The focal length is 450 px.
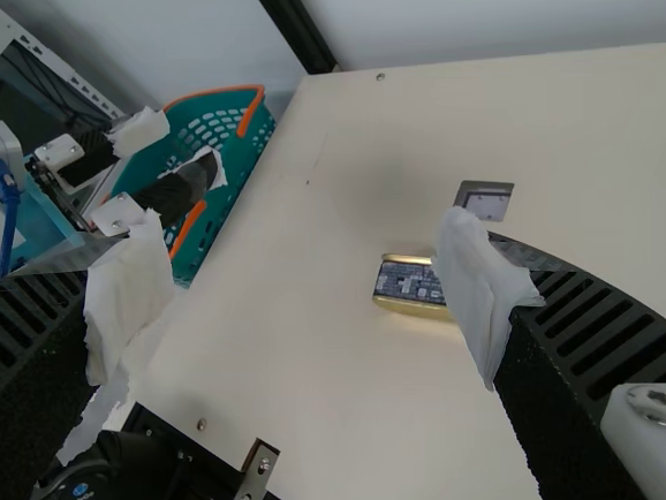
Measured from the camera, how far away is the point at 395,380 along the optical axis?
0.47 meters

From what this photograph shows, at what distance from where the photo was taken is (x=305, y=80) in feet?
2.61

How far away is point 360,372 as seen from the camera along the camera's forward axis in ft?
1.61

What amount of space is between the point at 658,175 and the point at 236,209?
1.811 feet

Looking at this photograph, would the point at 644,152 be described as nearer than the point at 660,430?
No

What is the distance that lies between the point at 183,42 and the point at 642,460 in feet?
3.44

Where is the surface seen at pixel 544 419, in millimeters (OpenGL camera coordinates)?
(37, -29, -78)

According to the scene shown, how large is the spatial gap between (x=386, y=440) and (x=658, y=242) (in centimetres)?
31.2

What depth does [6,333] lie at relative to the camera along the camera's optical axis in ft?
0.25

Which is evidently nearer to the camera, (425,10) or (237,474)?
(237,474)

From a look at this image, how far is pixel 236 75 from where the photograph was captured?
0.96 meters

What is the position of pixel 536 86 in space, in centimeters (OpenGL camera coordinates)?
(24.8, 19.9, -54.8)

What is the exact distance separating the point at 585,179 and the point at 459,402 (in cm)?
26.3

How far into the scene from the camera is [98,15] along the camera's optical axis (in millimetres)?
983

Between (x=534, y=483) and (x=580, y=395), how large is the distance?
14.59 inches

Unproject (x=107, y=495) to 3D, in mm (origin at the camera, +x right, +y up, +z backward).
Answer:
(-243, -266, -484)

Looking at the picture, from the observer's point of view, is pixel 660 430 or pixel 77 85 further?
pixel 77 85

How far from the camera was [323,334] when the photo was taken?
1.754ft

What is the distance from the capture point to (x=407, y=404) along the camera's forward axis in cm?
44.9

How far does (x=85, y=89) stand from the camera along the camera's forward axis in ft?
3.60

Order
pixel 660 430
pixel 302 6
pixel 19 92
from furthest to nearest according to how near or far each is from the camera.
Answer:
pixel 19 92 → pixel 302 6 → pixel 660 430

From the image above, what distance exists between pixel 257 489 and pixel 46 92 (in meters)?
1.11

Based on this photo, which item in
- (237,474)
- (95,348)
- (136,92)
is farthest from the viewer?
(136,92)
